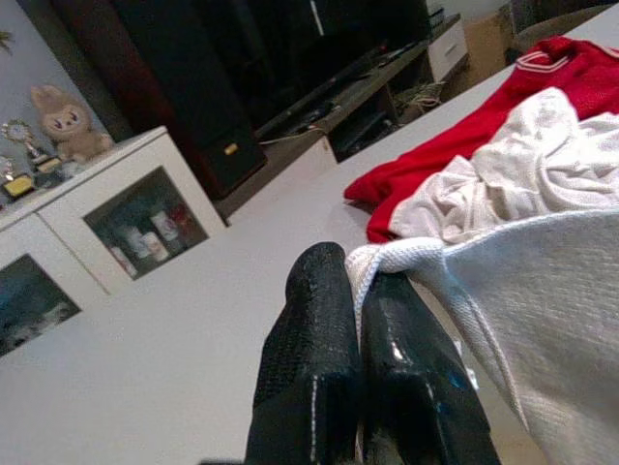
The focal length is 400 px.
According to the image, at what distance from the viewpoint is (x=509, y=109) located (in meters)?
0.633

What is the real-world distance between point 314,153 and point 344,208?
0.938m

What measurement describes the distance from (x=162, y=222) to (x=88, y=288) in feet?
0.981

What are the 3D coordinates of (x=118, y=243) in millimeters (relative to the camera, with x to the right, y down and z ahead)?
(-530, 33, 1071)

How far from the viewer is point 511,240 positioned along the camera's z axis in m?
0.081

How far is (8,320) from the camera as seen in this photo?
2.869 feet

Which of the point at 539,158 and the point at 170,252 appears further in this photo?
the point at 170,252

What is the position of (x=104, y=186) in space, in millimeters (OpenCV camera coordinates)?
(-509, -111, 962)

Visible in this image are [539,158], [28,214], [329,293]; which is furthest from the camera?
[28,214]

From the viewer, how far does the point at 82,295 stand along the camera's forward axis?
0.929 metres

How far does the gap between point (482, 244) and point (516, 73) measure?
2.300ft

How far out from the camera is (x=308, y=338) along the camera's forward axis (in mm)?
62

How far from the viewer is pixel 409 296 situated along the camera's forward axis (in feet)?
0.237

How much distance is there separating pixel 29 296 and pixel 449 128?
96.1 centimetres

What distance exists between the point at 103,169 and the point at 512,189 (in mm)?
923

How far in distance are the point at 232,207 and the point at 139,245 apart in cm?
29.8

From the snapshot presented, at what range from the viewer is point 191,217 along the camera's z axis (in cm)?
115.7

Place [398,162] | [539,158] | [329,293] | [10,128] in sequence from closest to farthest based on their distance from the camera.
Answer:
[329,293] → [539,158] → [398,162] → [10,128]

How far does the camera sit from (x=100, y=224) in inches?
39.95

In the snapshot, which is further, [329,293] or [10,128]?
[10,128]

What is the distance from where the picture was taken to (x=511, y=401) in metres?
0.087

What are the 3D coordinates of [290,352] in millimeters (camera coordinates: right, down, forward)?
(-3, 19, 62)

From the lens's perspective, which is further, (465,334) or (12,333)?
(12,333)
